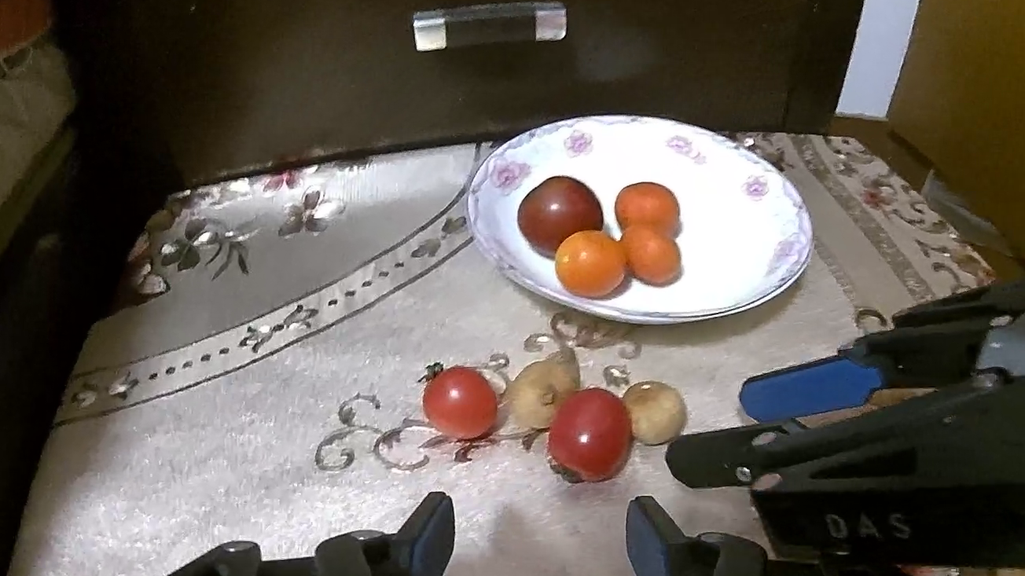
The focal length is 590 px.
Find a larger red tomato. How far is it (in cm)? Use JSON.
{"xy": [589, 434], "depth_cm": 21.1}
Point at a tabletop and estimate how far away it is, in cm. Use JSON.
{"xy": [236, 456], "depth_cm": 22.7}
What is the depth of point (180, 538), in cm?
19.8
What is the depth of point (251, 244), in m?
0.320
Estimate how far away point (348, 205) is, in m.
0.340
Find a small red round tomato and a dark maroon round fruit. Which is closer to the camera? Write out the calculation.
Small red round tomato: at (459, 402), depth ≈ 22.5 cm
Dark maroon round fruit: at (560, 214), depth ≈ 27.6 cm
Depths: 22.5 < 27.6
Closer to the camera: small red round tomato
